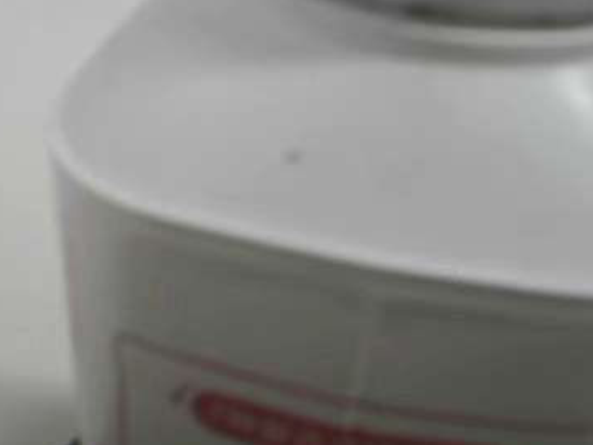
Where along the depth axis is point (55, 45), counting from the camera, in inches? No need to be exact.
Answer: It's about 9 inches away.
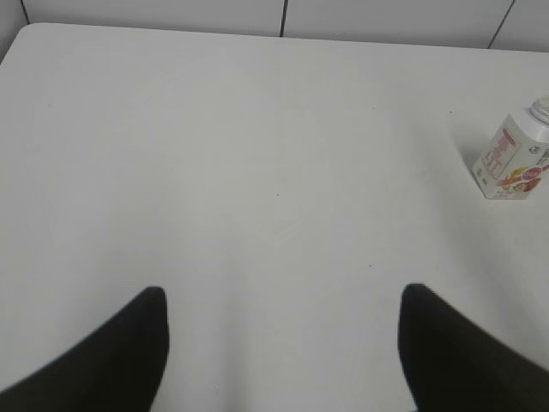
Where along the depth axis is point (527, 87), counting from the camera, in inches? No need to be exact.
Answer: It's about 26 inches away.
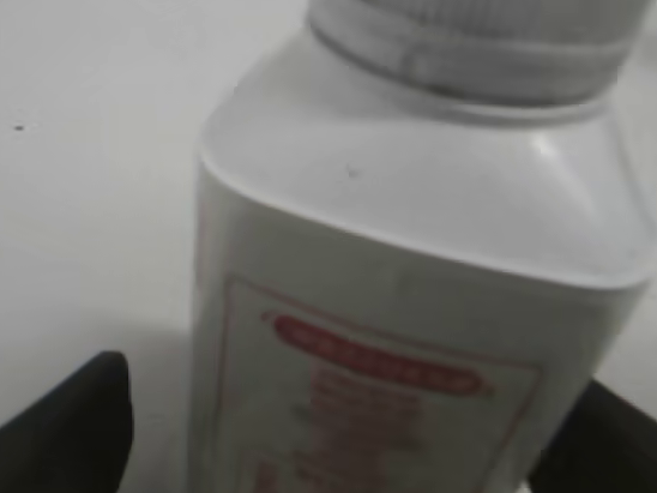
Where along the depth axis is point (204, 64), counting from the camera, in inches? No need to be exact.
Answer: It's about 10 inches away.
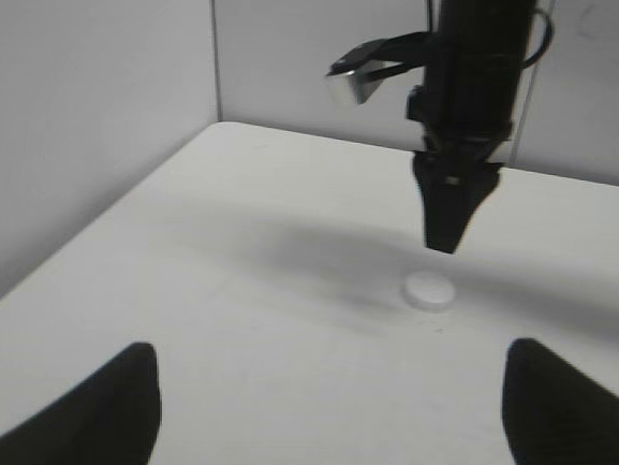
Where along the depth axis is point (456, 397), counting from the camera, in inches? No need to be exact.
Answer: It's about 14 inches away.
